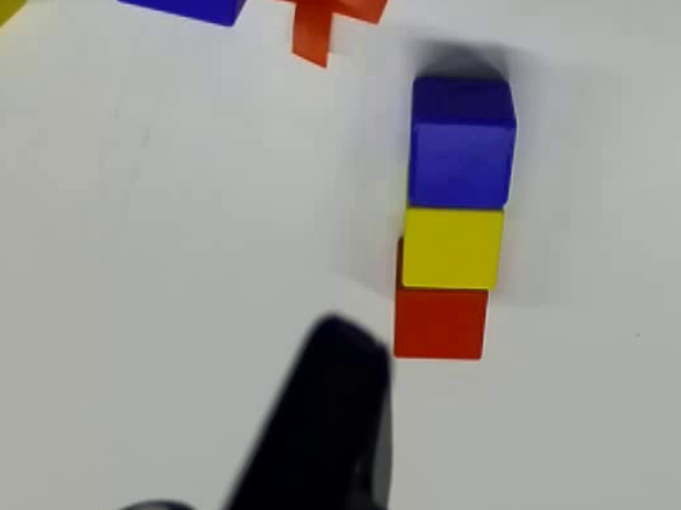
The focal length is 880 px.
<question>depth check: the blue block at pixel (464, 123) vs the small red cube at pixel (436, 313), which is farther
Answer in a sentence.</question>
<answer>Looking at the blue block at pixel (464, 123) and the small red cube at pixel (436, 313), the one further back is the small red cube.</answer>
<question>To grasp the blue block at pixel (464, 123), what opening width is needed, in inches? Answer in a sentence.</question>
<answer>The blue block at pixel (464, 123) is approximately 1.9 inches in width.</answer>
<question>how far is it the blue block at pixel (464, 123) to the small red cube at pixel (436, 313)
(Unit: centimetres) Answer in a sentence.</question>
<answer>A straight line from the blue block at pixel (464, 123) to the small red cube at pixel (436, 313) would be 11.4 centimetres long.</answer>
